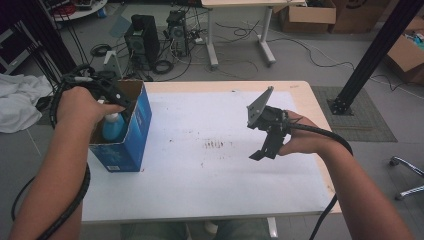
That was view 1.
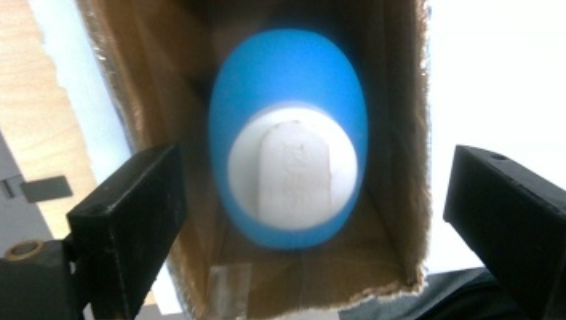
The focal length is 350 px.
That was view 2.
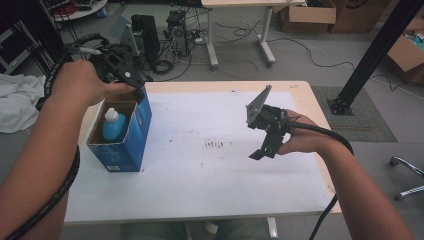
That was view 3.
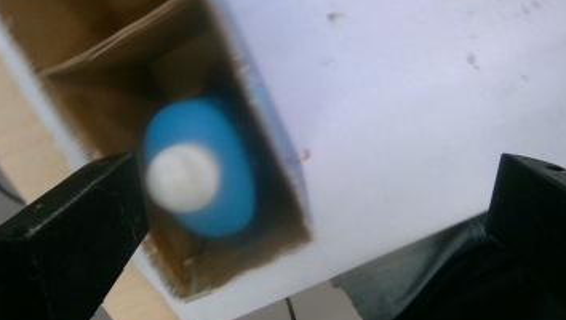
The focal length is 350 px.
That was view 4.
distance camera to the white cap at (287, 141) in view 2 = 0.08 m
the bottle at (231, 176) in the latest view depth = 0.19 m
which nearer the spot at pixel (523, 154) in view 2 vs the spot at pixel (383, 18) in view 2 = the spot at pixel (383, 18) in view 2
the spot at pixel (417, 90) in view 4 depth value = 0.35 m
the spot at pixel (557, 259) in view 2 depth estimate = 0.07 m
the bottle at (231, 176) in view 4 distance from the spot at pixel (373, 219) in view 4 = 0.24 m
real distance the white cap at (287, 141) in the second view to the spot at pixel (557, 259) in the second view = 0.06 m
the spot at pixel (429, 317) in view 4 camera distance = 0.47 m
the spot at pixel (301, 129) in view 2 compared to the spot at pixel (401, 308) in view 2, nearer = the spot at pixel (301, 129) in view 2
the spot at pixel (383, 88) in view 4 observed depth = 0.34 m
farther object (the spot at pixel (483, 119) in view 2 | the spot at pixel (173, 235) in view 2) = the spot at pixel (483, 119) in view 2
